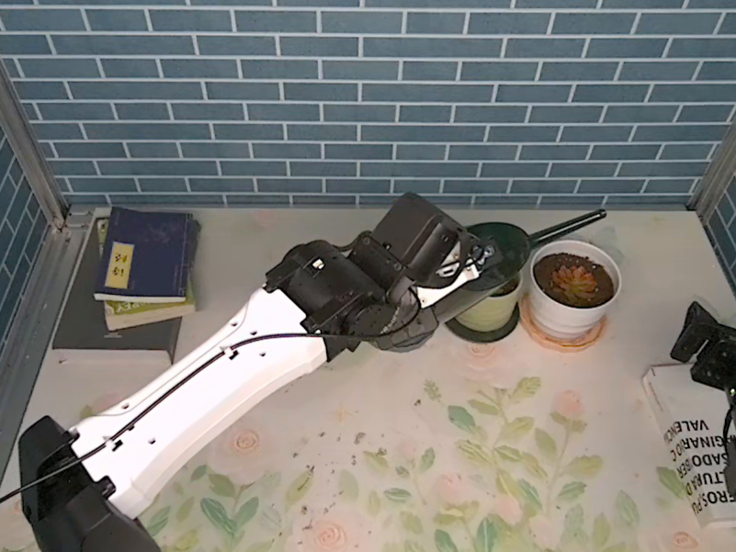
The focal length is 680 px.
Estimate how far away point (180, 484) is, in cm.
90.9
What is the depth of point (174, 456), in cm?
46.2
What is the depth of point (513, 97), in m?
1.09
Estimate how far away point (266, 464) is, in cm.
92.6
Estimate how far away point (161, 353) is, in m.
1.01
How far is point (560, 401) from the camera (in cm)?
99.5
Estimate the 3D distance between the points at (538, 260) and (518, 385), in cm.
19.1
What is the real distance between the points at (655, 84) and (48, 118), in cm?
98.4
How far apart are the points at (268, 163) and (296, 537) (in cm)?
62.7
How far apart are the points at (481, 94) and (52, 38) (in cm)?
66.0
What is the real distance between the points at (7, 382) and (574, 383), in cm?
86.6
